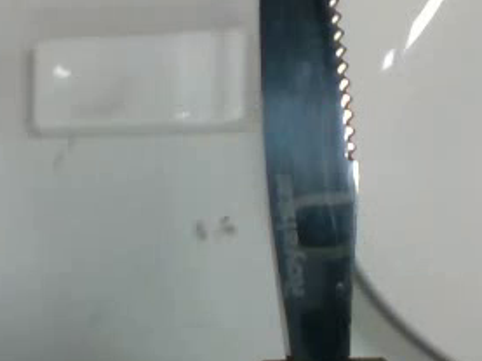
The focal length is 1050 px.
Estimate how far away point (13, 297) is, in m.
0.381
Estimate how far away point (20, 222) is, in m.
0.381
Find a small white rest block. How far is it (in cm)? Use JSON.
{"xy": [183, 81], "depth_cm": 34.9}
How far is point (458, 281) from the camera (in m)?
0.339
